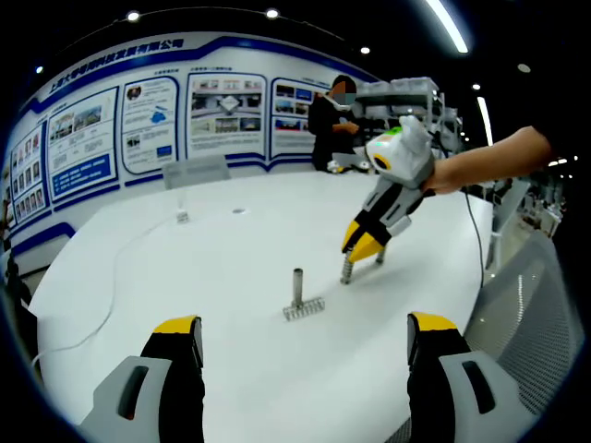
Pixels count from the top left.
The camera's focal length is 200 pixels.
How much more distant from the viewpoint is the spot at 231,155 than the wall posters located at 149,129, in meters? 0.66
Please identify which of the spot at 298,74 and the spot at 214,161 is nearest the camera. spot at 214,161
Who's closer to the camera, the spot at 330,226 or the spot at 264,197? spot at 330,226
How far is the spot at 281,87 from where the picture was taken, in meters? 2.00
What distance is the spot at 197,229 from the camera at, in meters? 0.44
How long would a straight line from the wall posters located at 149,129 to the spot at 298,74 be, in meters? 1.96
